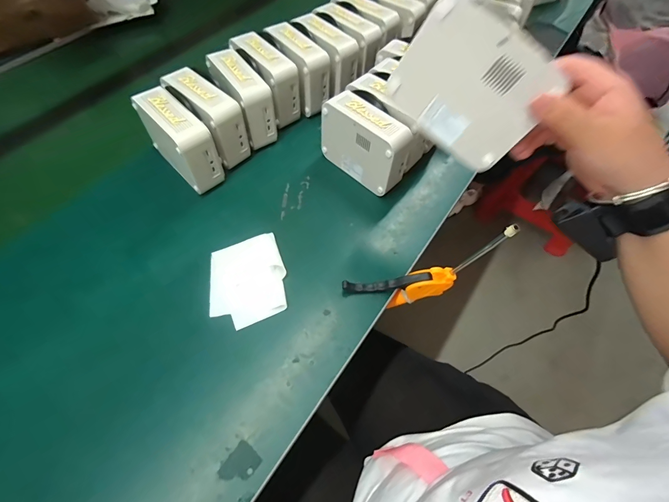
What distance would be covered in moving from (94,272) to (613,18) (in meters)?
1.18

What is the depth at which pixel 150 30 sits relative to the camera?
74.7 centimetres

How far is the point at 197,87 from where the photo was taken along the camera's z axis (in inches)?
17.36

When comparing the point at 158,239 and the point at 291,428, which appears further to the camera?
the point at 158,239

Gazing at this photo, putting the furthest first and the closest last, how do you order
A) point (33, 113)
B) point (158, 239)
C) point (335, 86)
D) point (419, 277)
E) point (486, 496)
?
point (33, 113) → point (335, 86) → point (158, 239) → point (419, 277) → point (486, 496)

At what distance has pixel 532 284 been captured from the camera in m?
1.26

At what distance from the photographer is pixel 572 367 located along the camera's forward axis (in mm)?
1193

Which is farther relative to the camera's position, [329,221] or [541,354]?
[541,354]

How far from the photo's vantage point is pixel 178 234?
44.5 centimetres

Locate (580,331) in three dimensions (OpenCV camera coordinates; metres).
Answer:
(0.863, 0.280, 1.163)

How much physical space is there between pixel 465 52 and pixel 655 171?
0.18 metres

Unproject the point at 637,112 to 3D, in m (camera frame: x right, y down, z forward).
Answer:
(0.233, -0.107, 0.256)

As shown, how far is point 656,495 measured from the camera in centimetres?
20.1

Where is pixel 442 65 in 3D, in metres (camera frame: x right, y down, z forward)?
(0.093, -0.160, 0.285)

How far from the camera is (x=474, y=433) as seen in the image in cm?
42.1

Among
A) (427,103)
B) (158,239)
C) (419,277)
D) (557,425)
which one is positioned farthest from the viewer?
(557,425)

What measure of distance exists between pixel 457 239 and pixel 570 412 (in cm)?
73.9

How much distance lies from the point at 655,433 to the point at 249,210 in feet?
1.53

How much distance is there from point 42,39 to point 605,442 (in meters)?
1.05

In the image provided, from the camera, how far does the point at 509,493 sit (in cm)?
24.8

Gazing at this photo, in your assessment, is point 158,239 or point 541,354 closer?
point 158,239

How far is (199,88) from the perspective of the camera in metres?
0.44

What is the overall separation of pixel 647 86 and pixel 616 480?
0.98 meters
